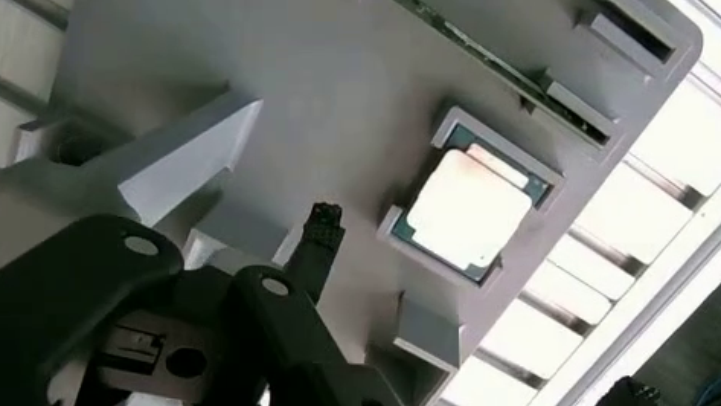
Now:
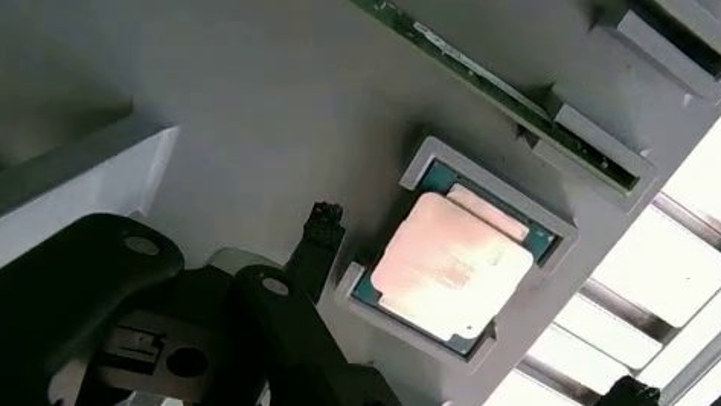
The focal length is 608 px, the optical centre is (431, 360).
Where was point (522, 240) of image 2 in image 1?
[523, 187]
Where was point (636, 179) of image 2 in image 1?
[608, 137]
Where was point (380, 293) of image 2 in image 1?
[414, 230]
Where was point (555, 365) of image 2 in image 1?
[551, 298]
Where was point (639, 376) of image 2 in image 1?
[616, 305]
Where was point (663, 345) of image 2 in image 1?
[636, 279]
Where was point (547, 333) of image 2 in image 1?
[543, 267]
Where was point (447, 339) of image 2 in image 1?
[464, 268]
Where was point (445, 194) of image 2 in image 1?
[465, 151]
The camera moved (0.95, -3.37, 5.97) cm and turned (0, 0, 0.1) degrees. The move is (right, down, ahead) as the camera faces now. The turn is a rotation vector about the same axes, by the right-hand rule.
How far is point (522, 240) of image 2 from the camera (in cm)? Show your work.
Same point in image 1: (523, 187)
Lens distortion: small
With the camera's turn undone = (523, 187) rotated by (0, 0, -0.1) degrees = (523, 187)
Parallax in y = 187 − 240 = -53 px
Pixels from centre = 187 − 360 = -173 px
Depth = (focal length × move down − pixels from centre × move ahead) ÷ parallax = (608 × (-3.37) − (-173) × 5.97) ÷ (-53) = (-2048.96 − (-1032.81)) ÷ (-53) = -1016.15 ÷ (-53) = 19.2 cm
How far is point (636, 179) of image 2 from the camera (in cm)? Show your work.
Same point in image 1: (608, 137)
Lens distortion: small
With the camera's turn undone = (608, 137) rotated by (0, 0, -0.1) degrees = (608, 137)
Parallax in y = 137 − 179 = -42 px
Pixels from centre = 137 − 360 = -223 px
Depth = (focal length × move down − pixels from centre × move ahead) ÷ parallax = (608 × (-3.37) − (-223) × 5.97) ÷ (-42) = (-2048.96 − (-1331.31)) ÷ (-42) = -717.65 ÷ (-42) = 17.1 cm
